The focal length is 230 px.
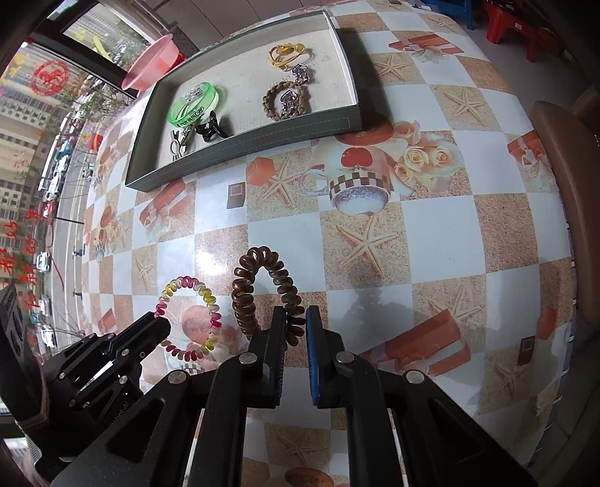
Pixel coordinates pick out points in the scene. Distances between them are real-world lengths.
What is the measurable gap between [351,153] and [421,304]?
13.6cm

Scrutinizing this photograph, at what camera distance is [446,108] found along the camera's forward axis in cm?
15.1

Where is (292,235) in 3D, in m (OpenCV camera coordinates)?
(-0.001, -0.017, 0.191)

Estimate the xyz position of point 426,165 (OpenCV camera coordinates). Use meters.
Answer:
(0.109, -0.075, 0.157)

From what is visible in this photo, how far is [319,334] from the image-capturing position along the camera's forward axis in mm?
90

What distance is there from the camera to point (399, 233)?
16.2 cm

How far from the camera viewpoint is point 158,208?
255mm

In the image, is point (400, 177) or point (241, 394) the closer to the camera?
point (241, 394)

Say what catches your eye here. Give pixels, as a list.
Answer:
- brown coiled plastic hair tie (264, 289)

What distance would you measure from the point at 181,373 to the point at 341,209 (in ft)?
0.520

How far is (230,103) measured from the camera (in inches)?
8.91

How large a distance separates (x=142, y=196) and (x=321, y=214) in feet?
0.861

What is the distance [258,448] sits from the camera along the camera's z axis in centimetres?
18.0

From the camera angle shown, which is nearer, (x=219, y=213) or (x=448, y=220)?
(x=448, y=220)

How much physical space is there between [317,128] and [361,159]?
0.046 m

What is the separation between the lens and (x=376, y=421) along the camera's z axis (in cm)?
4.6

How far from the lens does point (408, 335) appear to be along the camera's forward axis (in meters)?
0.152

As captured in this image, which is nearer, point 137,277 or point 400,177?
point 400,177
